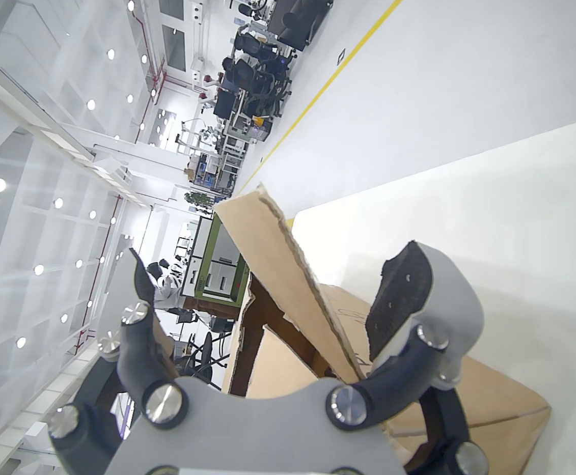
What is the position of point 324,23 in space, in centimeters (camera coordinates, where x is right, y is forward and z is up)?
(50.1, 328.7, 295.5)

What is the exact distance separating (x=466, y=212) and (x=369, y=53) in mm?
2162

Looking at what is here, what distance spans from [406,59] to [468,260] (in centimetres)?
165.6

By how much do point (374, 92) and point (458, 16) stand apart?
2.019 ft

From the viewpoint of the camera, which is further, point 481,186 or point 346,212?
point 346,212

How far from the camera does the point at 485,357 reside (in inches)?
8.49

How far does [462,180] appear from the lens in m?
0.268

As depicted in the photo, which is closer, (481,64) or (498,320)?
(498,320)

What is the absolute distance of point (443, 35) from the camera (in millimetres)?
1175

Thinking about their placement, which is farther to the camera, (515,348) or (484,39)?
(484,39)

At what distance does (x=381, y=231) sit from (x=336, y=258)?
0.126 m

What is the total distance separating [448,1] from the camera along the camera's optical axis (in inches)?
46.18

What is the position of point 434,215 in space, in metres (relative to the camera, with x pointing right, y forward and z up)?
(0.169, 0.296, 0.025)

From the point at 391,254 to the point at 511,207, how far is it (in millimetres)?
149

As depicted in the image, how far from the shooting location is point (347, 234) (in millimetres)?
464

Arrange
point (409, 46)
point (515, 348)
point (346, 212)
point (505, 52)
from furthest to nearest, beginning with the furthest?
point (409, 46) > point (505, 52) > point (346, 212) > point (515, 348)

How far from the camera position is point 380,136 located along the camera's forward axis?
150.3cm

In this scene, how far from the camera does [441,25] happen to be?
1.199 m

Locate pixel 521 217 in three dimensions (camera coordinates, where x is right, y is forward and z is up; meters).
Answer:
(0.198, 0.212, 0.017)

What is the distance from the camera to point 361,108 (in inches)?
70.33

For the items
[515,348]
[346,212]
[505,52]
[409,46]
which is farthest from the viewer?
[409,46]

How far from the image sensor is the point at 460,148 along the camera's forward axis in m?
0.986

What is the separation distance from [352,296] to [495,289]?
0.661ft
